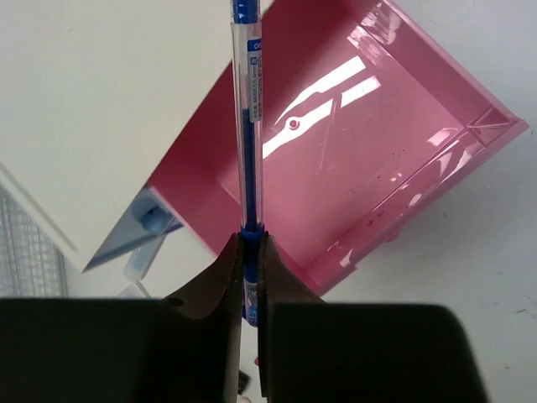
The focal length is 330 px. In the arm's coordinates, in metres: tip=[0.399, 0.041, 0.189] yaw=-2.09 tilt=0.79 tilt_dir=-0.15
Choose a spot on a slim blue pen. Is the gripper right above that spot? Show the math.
Slim blue pen: at (248, 126)
Going straight down, the gripper lands at: (304, 211)
Gap right in the picture ≈ 0.009 m (as if seen from straight overhead; perspective puts the point's pixel left of the landing spot)
Gap up in the picture ≈ 0.049 m
Picture right, in the arm's axes = (cos(yaw), sin(yaw)) = (cos(-2.09), sin(-2.09)) = (-0.496, -0.868)
Picture up, in the arm's axes = (-sin(yaw), cos(yaw)) = (0.868, -0.496)
Move = gap right × picture right + gap up × picture up = 0.009 × (-0.496, -0.868) + 0.049 × (0.868, -0.496) = (0.038, -0.032) m
Target = tip + move = (0.399, 0.041) + (0.038, -0.032) = (0.437, 0.009) m
Length of the move = √(0.038² + (-0.032)²) = 0.050 m
Lined up (within 0.02 m)? 0.050 ≥ 0.02, so no
